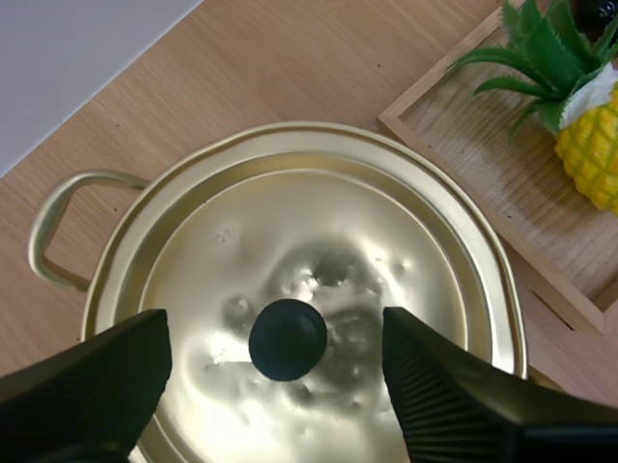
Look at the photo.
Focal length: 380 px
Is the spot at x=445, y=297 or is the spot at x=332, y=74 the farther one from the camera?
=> spot at x=332, y=74
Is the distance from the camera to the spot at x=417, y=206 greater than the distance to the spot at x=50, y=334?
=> No.
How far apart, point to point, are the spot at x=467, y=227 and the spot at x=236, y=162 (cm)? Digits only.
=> 9.7
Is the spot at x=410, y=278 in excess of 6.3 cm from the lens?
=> Yes.
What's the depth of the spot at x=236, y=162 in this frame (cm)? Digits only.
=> 15.5
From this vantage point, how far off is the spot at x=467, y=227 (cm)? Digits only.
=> 14.6
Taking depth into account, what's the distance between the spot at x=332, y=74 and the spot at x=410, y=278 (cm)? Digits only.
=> 15.2
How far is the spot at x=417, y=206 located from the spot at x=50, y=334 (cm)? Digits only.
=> 22.7
